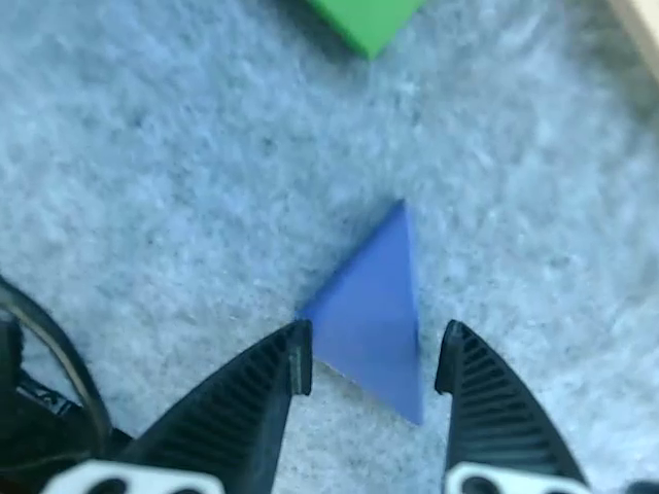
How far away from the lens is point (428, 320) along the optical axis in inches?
4.98

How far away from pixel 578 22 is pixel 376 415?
0.113 metres

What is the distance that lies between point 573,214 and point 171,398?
12.2cm

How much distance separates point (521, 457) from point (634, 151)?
0.074 m

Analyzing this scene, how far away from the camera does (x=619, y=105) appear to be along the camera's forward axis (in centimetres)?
10.4

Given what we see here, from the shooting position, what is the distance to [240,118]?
108 mm

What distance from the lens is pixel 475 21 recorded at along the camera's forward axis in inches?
3.88

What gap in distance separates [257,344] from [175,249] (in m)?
0.035

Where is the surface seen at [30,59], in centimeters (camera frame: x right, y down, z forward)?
(-6.8, -4.2, 10.2)

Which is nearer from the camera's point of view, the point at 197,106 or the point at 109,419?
the point at 197,106

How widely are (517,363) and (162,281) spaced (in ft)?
0.328

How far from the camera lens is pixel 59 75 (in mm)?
103

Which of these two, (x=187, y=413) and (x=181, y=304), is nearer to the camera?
(x=187, y=413)

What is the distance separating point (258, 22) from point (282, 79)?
0.012m

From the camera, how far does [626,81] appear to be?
0.102m

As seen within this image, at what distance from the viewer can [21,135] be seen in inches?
4.28

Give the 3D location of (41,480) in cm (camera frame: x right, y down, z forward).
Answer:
(-9.7, 7.6, 15.1)

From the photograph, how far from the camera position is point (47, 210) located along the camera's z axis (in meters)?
0.116

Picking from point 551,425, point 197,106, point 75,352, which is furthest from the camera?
point 75,352

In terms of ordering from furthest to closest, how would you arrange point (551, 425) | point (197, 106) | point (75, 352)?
point (75, 352)
point (197, 106)
point (551, 425)

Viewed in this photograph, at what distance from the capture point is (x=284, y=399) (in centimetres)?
10.5

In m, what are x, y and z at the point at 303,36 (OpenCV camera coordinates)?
(-0.008, -0.046, 0.101)

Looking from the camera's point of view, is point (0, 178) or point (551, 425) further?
point (0, 178)
